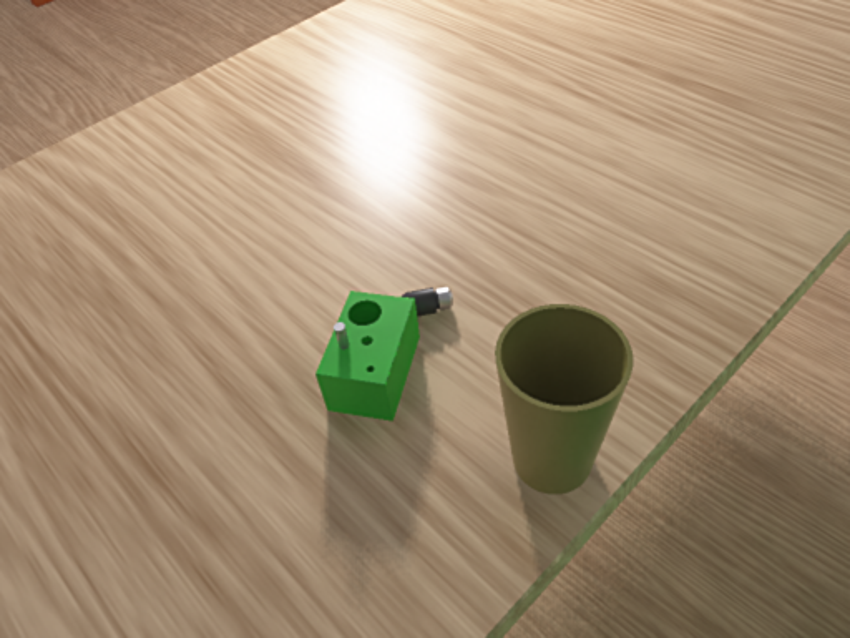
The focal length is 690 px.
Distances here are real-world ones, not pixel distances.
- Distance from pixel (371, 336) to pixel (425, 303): 7.2 centimetres
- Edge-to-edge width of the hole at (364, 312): 2.5 centimetres
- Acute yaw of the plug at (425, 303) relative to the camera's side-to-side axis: 10°
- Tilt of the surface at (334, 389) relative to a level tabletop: 90°
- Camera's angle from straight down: 41°
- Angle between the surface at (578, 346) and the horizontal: 84°
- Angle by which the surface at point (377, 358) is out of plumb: 89°
